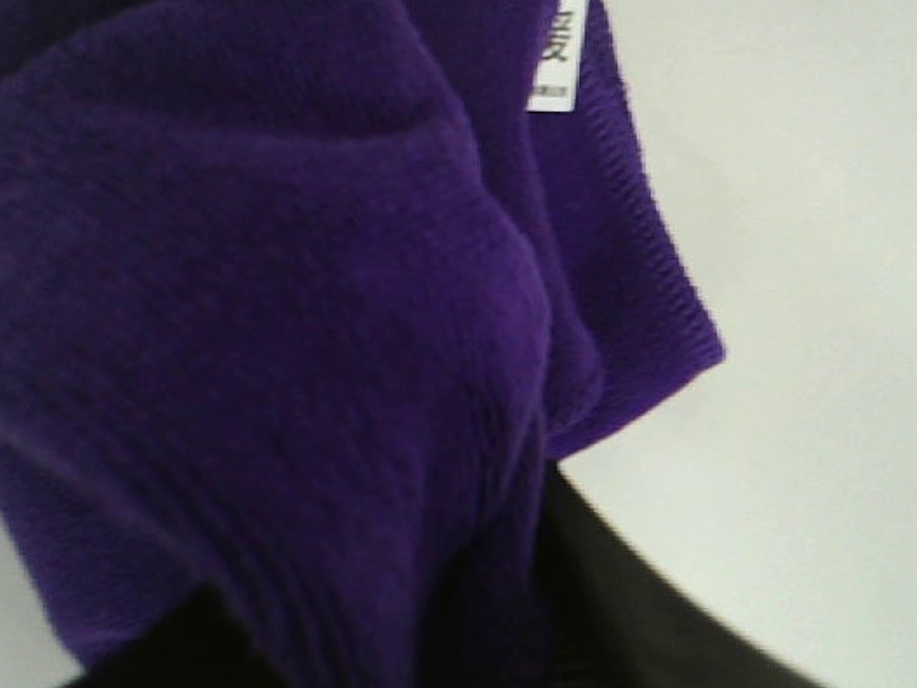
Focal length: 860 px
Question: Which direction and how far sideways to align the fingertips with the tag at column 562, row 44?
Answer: 1.2 in to the right

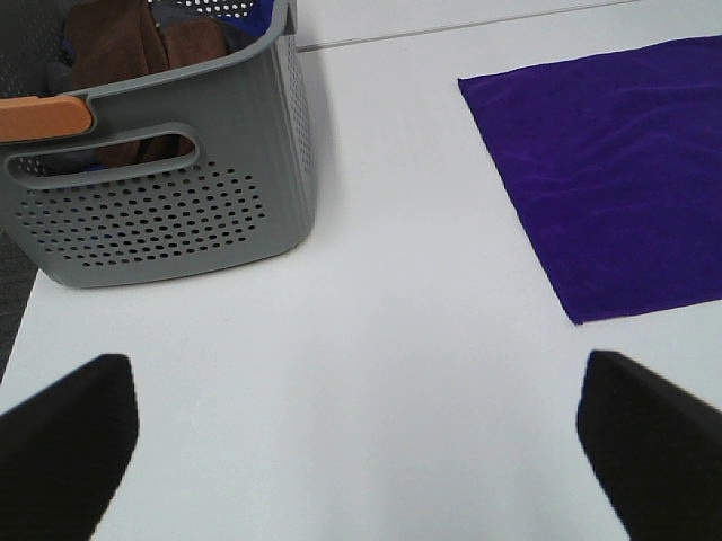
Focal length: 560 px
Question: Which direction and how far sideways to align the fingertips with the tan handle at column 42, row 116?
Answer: 6.9 in to the left

